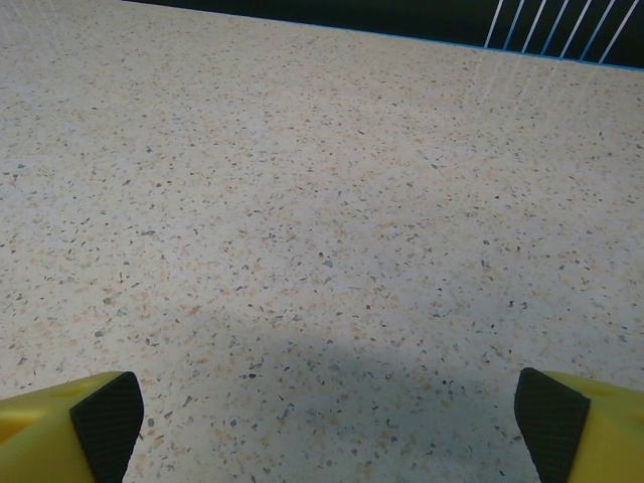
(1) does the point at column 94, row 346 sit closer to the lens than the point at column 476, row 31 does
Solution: yep
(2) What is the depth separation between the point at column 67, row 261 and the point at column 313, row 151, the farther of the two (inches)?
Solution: about 2.4 inches
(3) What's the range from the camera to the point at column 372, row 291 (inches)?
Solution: about 7.9 inches
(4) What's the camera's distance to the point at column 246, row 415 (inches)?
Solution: about 6.3 inches
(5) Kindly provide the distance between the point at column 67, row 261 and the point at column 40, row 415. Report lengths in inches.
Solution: about 6.4 inches
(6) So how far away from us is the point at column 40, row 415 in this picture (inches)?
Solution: about 2.7 inches
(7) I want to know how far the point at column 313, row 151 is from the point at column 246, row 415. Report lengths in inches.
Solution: about 6.8 inches
